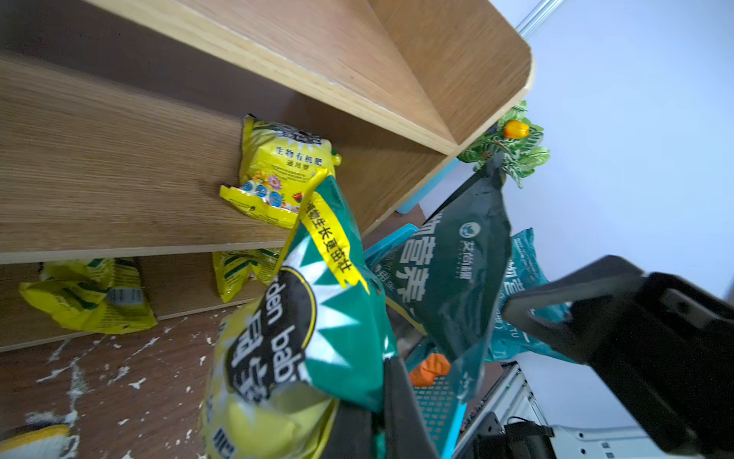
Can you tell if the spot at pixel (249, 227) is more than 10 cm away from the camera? yes
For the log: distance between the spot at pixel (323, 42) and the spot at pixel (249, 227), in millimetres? 153 mm
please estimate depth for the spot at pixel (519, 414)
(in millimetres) 630 mm
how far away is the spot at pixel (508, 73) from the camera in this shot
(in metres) 0.206 m
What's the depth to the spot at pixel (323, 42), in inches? 5.7 in
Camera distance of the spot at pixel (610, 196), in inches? 24.2 in
